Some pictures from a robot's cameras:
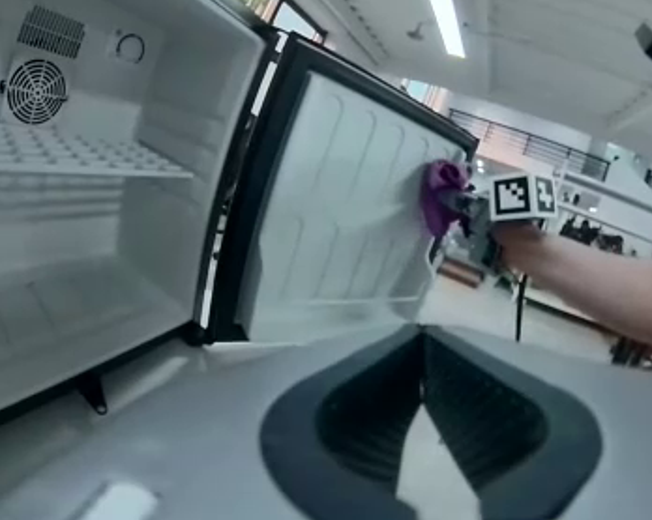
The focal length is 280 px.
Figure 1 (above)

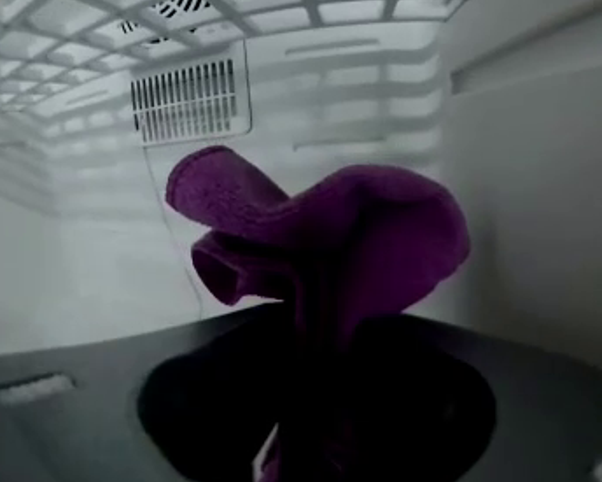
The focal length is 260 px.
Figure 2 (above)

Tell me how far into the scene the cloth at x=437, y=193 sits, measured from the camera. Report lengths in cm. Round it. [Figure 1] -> Estimated at 44 centimetres.
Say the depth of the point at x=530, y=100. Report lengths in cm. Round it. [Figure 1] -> The point at x=530, y=100 sits about 266 centimetres away.
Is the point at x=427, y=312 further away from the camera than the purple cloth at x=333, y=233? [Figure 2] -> yes
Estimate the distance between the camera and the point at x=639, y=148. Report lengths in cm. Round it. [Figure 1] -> Roughly 196 centimetres.
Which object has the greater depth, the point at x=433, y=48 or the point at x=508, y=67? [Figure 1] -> The point at x=433, y=48 sits farther back.
